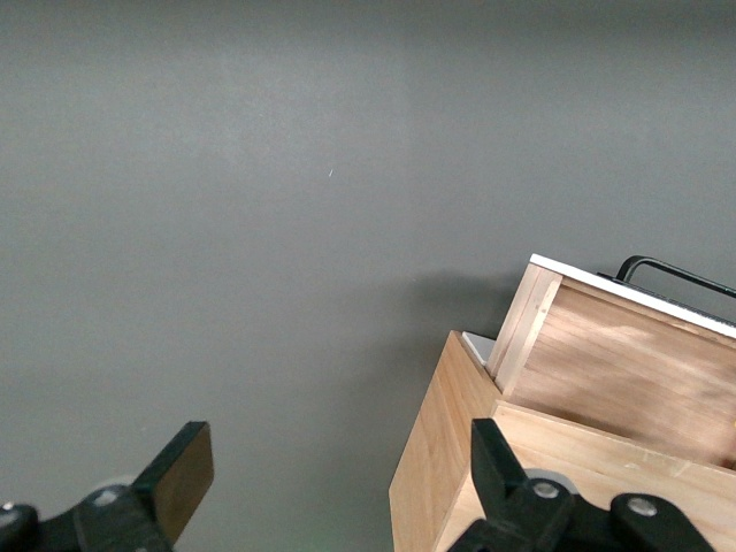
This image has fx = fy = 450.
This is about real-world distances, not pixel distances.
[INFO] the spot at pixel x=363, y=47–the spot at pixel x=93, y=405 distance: 58.5 cm
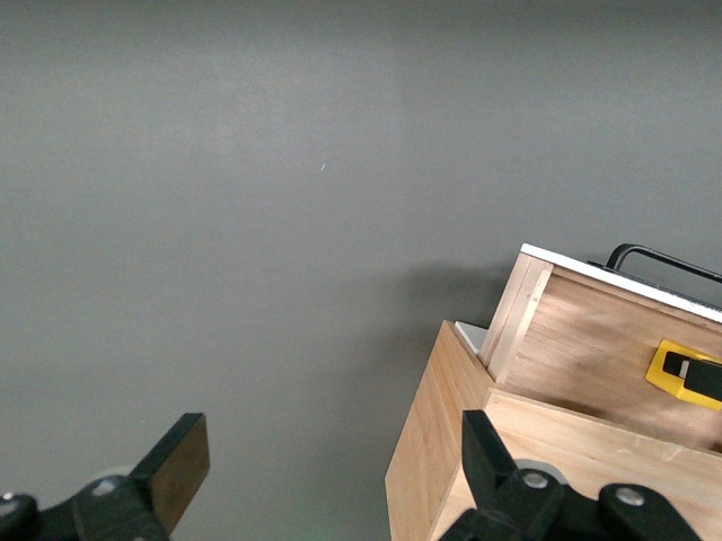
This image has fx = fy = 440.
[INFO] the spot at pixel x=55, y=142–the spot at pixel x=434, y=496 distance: 59.5 cm
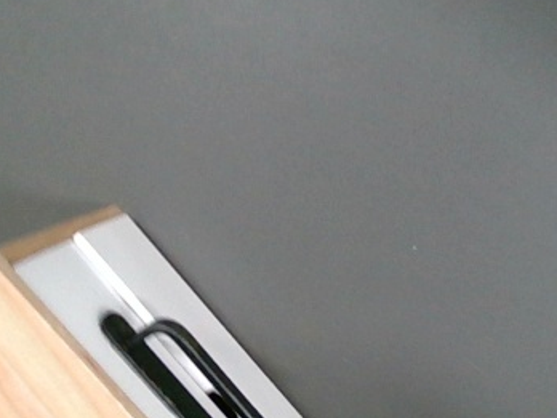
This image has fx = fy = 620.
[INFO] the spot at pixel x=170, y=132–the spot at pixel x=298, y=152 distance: 10.8 cm
